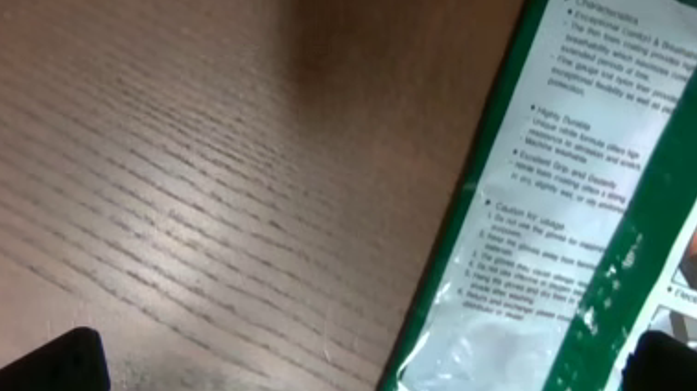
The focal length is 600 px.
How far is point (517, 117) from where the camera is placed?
188 millimetres

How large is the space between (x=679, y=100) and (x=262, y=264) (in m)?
0.147

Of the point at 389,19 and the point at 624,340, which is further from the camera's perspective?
the point at 624,340

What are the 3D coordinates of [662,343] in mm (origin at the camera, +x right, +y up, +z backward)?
(45, -21, -85)

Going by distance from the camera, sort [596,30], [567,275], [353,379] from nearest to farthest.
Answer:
1. [596,30]
2. [567,275]
3. [353,379]

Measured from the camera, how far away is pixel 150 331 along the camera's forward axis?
21.6cm

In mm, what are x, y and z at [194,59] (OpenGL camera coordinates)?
(-49, 43, -190)

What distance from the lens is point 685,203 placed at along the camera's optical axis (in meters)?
0.195

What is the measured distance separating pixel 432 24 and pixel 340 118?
4.3 cm

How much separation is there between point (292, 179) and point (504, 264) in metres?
0.077

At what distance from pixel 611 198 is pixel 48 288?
0.632ft

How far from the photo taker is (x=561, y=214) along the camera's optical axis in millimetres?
197

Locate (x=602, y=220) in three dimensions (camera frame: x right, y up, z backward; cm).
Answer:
(8.4, -0.8, -19.7)

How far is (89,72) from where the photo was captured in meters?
0.190

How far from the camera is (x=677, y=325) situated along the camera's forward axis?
20.6 centimetres

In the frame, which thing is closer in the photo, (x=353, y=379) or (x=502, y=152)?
(x=502, y=152)

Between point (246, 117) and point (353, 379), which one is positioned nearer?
point (246, 117)

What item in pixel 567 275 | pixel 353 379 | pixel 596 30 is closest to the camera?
pixel 596 30

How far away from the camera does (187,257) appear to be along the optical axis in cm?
20.9

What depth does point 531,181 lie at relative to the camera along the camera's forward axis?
0.193 metres

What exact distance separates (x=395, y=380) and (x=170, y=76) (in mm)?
129

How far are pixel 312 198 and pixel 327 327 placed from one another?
48 millimetres

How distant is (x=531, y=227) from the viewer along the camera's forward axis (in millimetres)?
198
